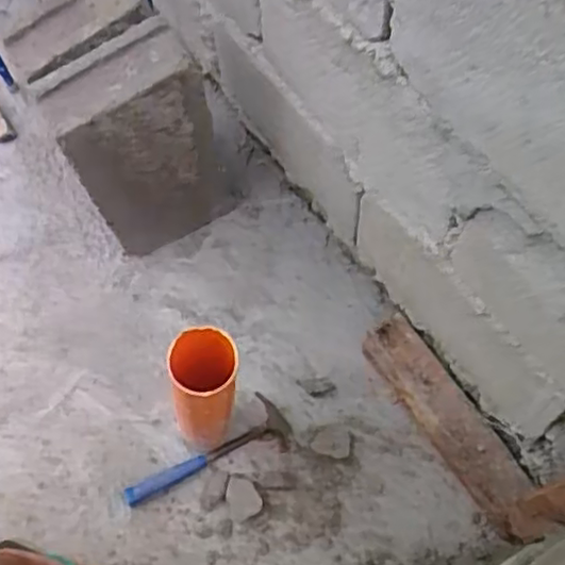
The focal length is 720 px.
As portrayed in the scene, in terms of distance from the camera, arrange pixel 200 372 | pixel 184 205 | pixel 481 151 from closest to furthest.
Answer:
1. pixel 481 151
2. pixel 200 372
3. pixel 184 205

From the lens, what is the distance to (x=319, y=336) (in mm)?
1217

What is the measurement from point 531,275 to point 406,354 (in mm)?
392

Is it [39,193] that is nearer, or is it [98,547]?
[98,547]

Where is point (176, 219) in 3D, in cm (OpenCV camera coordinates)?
(-18.1, -10.6, 121.8)

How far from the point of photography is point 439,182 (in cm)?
82.8

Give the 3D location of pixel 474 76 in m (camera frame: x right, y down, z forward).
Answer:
(0.175, -0.189, 0.673)

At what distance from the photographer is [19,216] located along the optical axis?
51.08 inches

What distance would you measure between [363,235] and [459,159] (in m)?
0.373

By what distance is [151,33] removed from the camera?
932 mm

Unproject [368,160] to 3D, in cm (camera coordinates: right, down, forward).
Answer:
(11.4, -16.3, 97.1)

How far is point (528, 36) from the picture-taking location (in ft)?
1.942

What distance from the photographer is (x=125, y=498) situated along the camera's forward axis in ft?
3.580

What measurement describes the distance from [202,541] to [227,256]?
0.469m

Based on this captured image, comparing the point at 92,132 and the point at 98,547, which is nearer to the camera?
the point at 92,132

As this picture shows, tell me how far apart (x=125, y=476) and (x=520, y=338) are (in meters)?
0.617

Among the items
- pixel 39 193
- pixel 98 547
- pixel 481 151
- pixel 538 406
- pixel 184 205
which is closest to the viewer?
pixel 481 151

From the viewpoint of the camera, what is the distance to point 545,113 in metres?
0.628

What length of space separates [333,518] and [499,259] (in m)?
0.497

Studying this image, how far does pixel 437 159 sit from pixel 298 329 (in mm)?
488

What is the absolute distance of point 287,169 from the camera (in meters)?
1.293

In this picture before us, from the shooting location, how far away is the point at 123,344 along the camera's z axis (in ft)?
3.954
